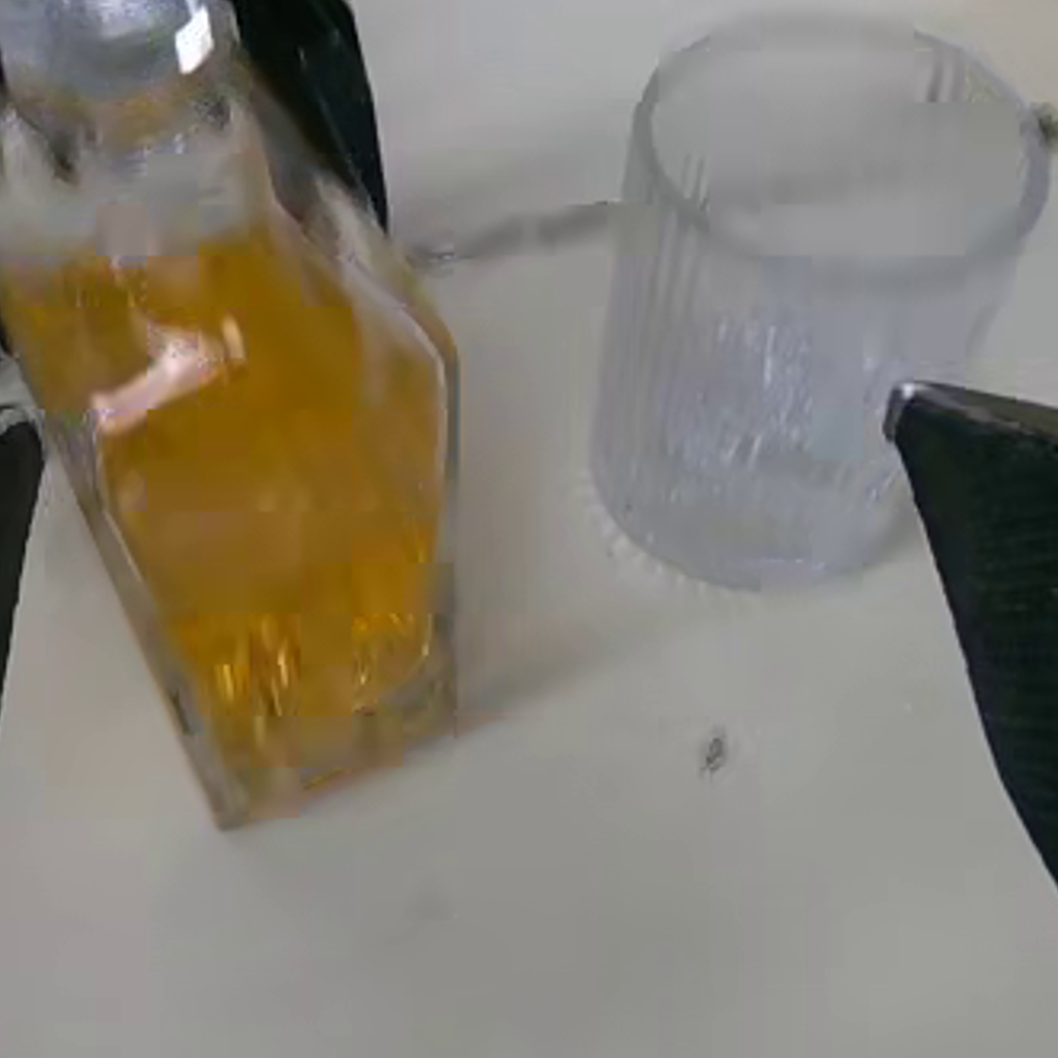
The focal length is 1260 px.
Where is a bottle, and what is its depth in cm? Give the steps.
Location: (234, 356)
Endpoints: (36, 399), (385, 241)
Span in pixels = √((385 − 36)² + (399 − 241)²) = 383 px
Real span ≈ 5.0 cm
Depth = focal length × real span ÷ span in pixels = 1260 × 5.0 ÷ 383 = 16.4 cm
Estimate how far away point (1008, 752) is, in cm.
8.9
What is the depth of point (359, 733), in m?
0.22
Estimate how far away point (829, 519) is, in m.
0.24
